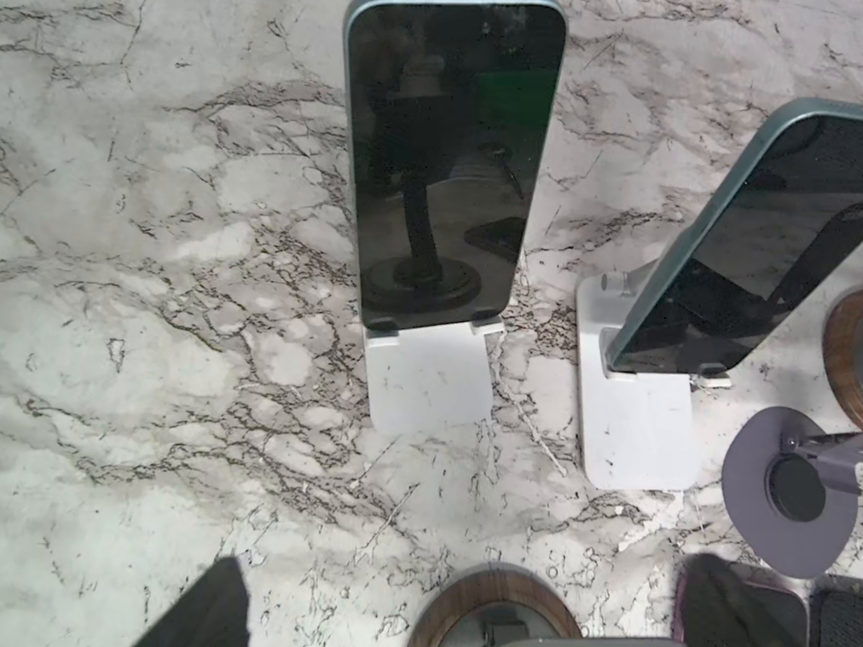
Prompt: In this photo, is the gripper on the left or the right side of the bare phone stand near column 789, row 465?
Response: left

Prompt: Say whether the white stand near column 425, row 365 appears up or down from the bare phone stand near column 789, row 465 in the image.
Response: up

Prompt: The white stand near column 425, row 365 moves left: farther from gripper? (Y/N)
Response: Y

